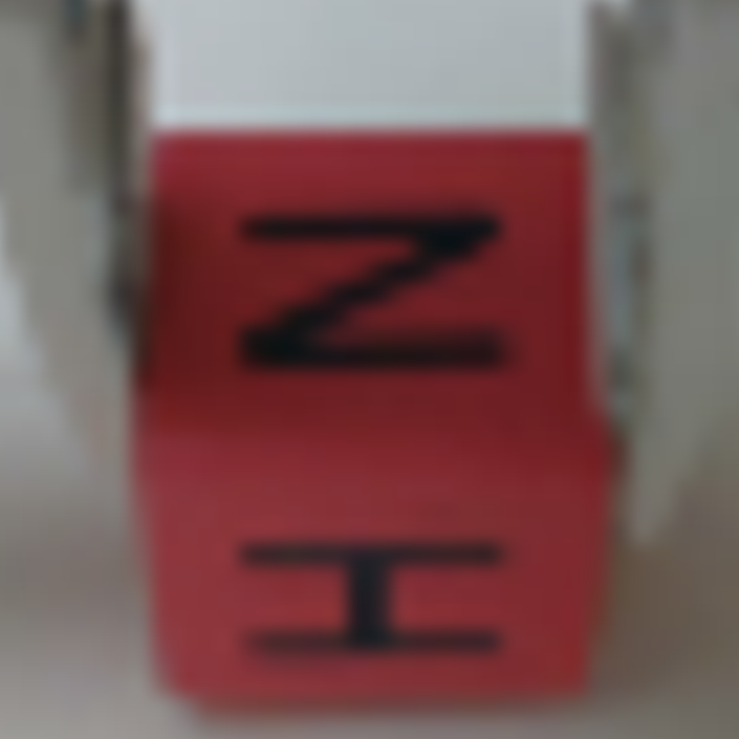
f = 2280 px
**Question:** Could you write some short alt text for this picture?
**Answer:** Blurry close-up of a red item with sideways black lettering, with a pale area above it and greyish shapes on either side.

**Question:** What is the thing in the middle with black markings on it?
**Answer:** It is a red object printed with large black letters turned on their side, though its exact use isn't clear.

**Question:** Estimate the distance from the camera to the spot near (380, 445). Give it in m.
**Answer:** 0.191 m

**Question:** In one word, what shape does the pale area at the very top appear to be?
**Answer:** Rectangular

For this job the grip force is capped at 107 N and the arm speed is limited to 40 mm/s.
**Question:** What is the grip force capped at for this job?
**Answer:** 107 N

